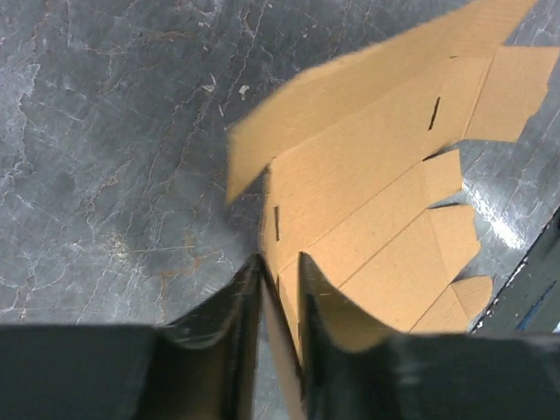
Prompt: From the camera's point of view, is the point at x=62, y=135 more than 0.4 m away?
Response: No

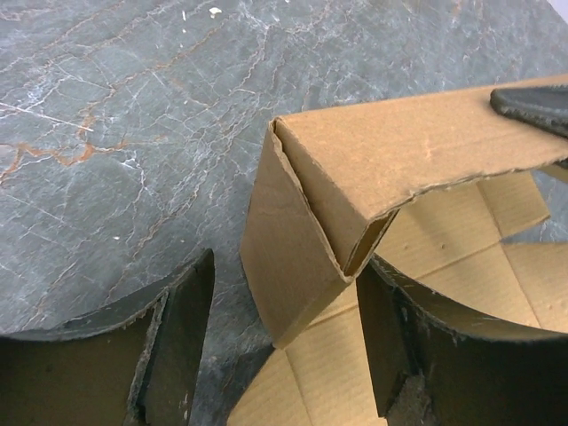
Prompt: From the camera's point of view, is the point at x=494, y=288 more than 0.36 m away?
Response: No

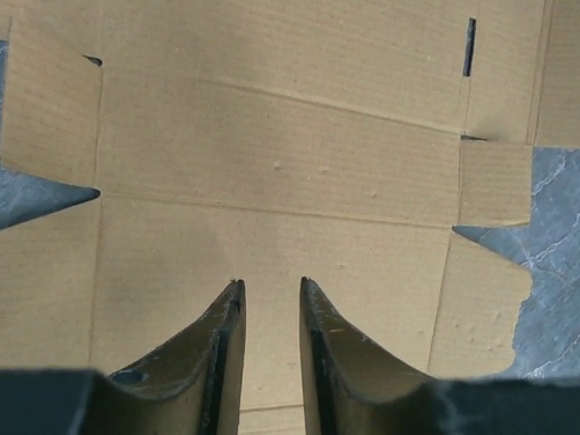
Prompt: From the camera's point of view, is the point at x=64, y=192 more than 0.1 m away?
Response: Yes

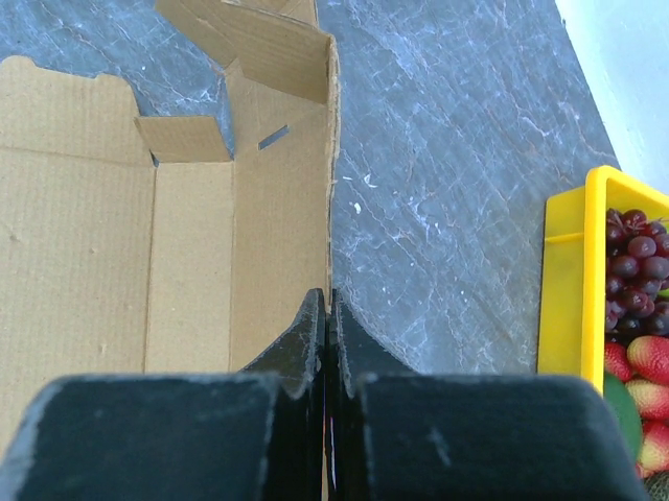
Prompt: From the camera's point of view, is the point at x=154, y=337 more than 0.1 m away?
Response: Yes

